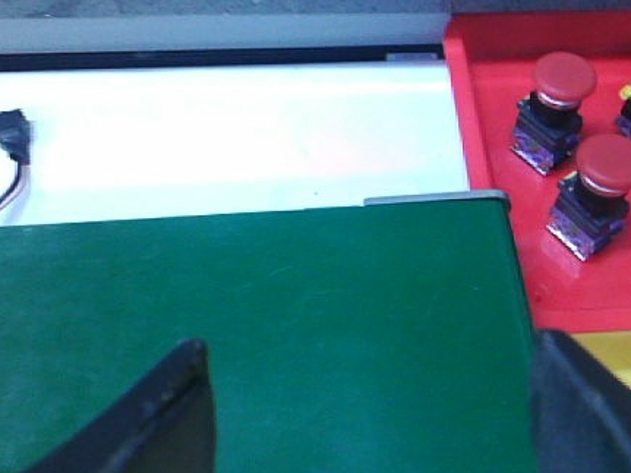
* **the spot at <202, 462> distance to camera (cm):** 10.6
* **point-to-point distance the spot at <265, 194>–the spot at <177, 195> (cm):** 5.6
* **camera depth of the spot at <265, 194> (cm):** 47.0
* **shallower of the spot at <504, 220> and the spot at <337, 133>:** spot at <504, 220>
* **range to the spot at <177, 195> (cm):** 47.2
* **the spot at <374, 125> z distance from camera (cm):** 49.6
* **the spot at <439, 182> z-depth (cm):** 46.8
